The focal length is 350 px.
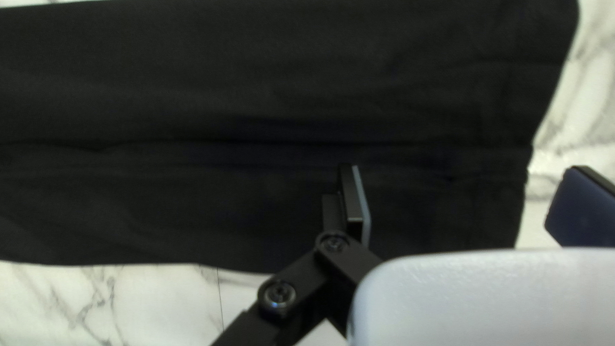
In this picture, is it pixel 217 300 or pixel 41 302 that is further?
pixel 41 302

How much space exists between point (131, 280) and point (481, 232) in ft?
0.956

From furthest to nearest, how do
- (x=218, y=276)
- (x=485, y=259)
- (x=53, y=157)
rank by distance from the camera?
(x=218, y=276) → (x=53, y=157) → (x=485, y=259)

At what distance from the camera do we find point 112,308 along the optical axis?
33.3 cm

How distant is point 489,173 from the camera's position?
0.211 m

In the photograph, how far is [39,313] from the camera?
34.8 cm

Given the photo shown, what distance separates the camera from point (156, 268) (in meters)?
0.300

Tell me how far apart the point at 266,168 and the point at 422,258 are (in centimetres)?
16.5

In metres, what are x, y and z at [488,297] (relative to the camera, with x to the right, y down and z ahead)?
(0.035, 0.023, 0.068)

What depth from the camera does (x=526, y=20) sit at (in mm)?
167

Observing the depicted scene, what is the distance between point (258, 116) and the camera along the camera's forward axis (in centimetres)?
21.3

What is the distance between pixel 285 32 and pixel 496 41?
0.110 m

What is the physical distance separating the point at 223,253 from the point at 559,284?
0.762 feet

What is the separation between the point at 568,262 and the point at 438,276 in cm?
2.9

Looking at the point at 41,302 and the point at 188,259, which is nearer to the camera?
the point at 188,259

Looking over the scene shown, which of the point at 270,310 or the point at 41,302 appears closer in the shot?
the point at 270,310

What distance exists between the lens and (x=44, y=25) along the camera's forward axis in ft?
0.650

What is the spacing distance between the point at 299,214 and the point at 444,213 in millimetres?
98

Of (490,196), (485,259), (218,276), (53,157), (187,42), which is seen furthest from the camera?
(218,276)

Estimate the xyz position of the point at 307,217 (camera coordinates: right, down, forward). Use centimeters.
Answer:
(-0.2, 2.6, 25.0)

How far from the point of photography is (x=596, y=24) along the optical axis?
18.0 centimetres

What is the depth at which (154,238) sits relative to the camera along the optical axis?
26.5 centimetres

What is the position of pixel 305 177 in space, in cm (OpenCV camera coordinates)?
(-0.3, -0.2, 23.5)
